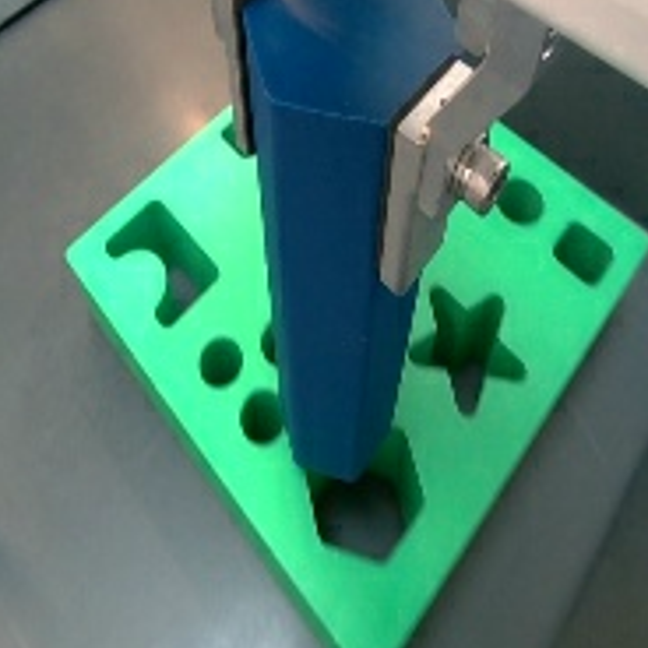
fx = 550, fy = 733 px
Tell which is farther away: the point at [491, 220] or the point at [382, 51]. Answer: The point at [491, 220].
From where this photo was taken, how far away is the point at [477, 237] (m)? No need to be exact. Answer: 0.30 m.
Tell me how far into the scene the point at [107, 343] sits, measured from the camera. (in m) No need to be exact. Answer: 0.33 m.
Compute the depth of the point at [47, 325] in camera coordinates. (in m) No need to be exact. Answer: 0.34 m.
How far off is the point at [642, 128] from whoever took this picture (m)? No need to be exact. Answer: 0.34 m.
Determine the distance from the point at [107, 343] to the point at [382, 51]. (in m) No need to be exact. Answer: 0.26 m.
